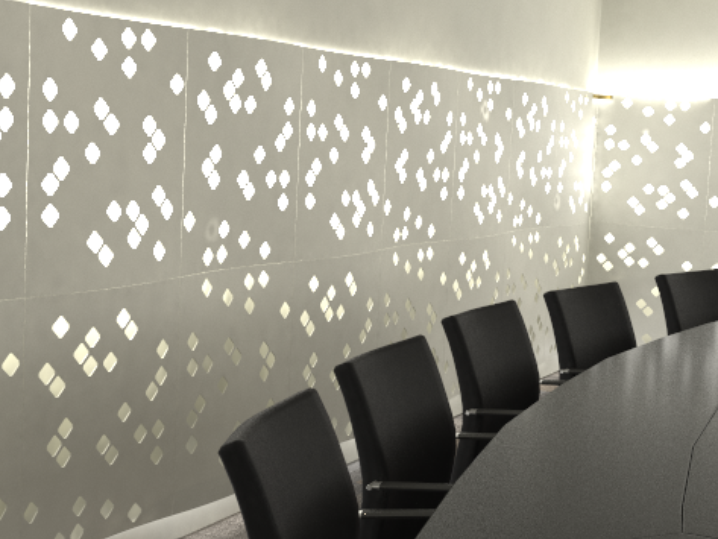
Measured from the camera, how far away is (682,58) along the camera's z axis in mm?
6661

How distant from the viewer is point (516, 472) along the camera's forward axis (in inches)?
83.6

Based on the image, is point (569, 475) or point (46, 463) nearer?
point (569, 475)

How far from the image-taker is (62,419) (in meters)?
3.27

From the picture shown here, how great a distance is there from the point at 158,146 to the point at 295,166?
0.61 meters

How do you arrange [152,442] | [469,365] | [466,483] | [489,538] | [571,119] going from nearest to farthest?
1. [489,538]
2. [466,483]
3. [469,365]
4. [152,442]
5. [571,119]

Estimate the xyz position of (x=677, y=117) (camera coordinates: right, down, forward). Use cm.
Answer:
(158, -75, 656)

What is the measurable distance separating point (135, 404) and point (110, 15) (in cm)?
98

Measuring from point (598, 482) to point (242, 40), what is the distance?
2056 mm

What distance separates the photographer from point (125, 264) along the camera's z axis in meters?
3.40

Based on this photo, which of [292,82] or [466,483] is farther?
[292,82]

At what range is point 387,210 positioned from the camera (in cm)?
485

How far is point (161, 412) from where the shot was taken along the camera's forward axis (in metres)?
3.63

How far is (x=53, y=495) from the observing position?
10.8ft

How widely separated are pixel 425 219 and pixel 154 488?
5.85 ft

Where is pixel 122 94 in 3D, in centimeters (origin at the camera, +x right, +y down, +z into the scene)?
(-57, -43, 337)

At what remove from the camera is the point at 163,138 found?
3.62 meters

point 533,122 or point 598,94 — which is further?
point 598,94

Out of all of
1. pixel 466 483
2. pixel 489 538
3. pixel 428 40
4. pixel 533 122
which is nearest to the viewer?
pixel 489 538

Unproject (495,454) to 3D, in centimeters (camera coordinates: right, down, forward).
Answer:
(23, 31, 224)

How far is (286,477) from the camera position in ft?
6.61

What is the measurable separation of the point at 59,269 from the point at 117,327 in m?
0.26

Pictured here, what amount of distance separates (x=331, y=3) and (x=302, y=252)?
2.68ft
